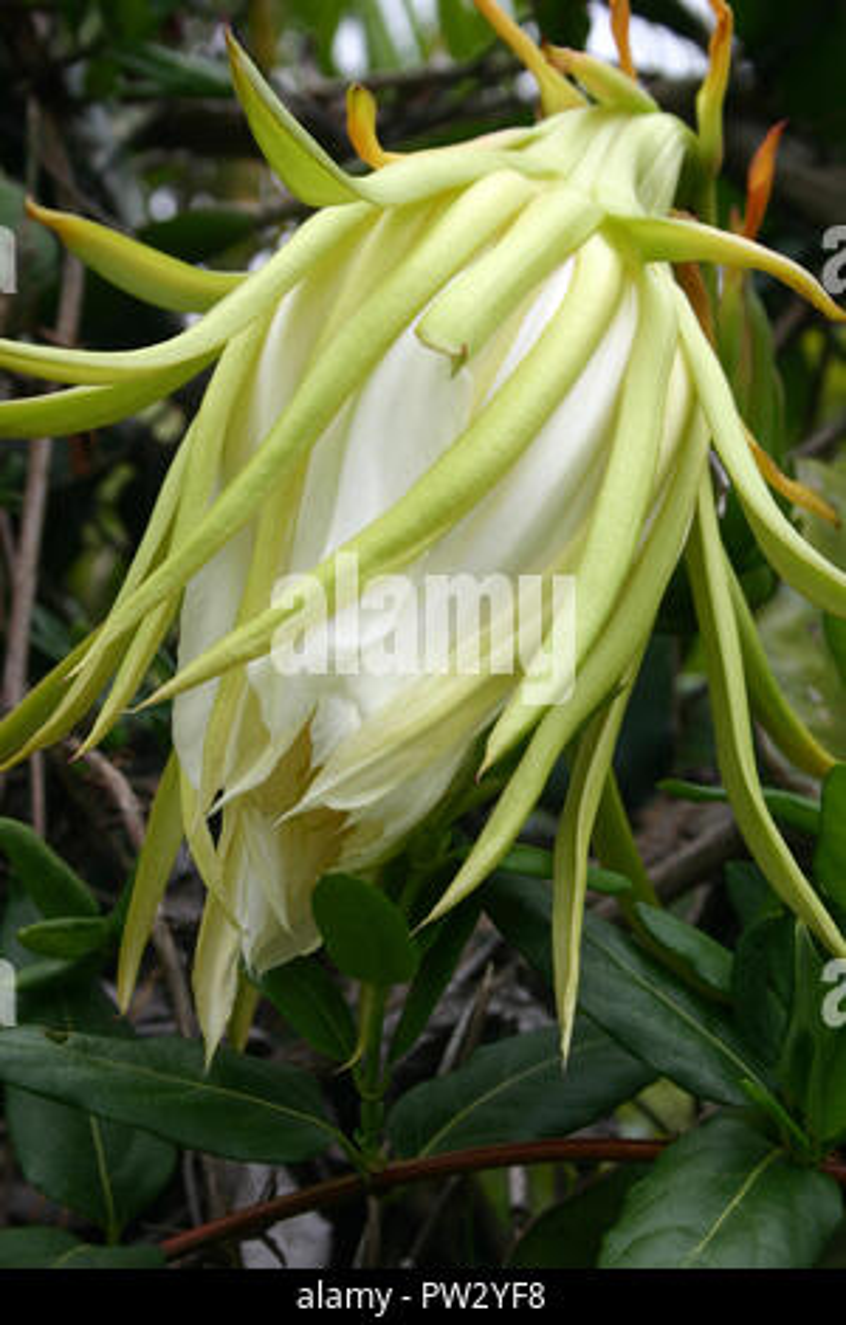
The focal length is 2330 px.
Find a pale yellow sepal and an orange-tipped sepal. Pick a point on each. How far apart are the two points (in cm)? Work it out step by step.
Pale yellow sepal: at (150, 878), depth: about 38.8 cm
Orange-tipped sepal: at (365, 128), depth: about 39.3 cm
Gap in the image plane: about 13.1 cm
Depth gap = 39.3 - 38.8 = 0.5 cm
Straight-line distance = sqrt(gap in the image plane^2 + depth gap^2) = sqrt(13.1^2 + 0.5^2) = 13.1 cm
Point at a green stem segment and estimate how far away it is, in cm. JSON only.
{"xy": [370, 1072], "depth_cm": 42.2}
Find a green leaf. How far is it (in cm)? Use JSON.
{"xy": [633, 999], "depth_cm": 41.8}
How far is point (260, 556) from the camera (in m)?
0.369
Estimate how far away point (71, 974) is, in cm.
44.4
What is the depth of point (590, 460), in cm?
36.8
